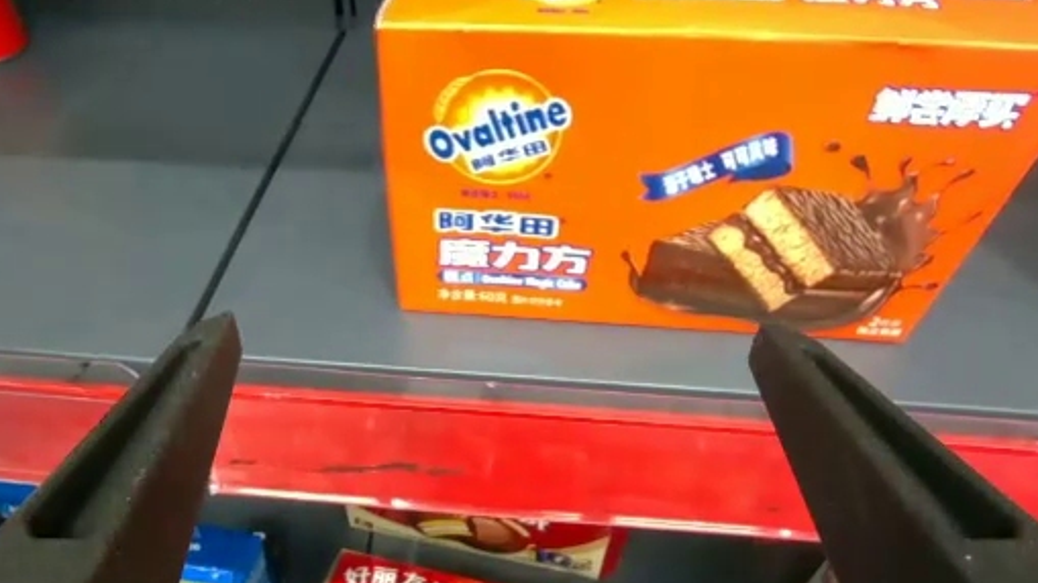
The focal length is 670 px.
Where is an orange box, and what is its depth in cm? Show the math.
Location: (716, 162)
Endpoints: (386, 166), (1028, 166)
Span in the image = 1028 − 386 = 642 px
Real span ≈ 17.4 cm
Depth = focal length × real span ÷ span in the image = 670 × 17.4 ÷ 642 = 18.2 cm
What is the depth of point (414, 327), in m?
0.237
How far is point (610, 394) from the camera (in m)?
0.215
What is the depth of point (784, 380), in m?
0.111
